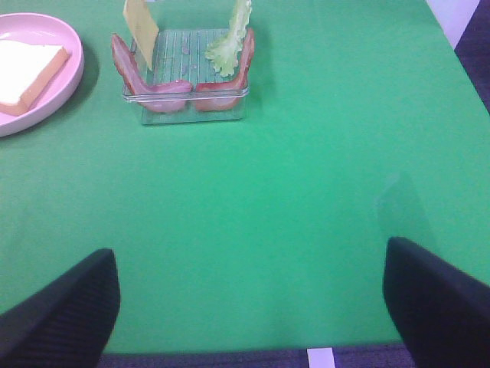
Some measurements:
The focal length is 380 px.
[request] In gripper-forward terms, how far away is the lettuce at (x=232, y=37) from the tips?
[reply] 41.1 cm.
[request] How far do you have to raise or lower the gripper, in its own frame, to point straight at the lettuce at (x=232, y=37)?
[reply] Up by 5.5 cm.
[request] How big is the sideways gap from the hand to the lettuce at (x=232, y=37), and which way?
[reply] Left by 0.7 cm.
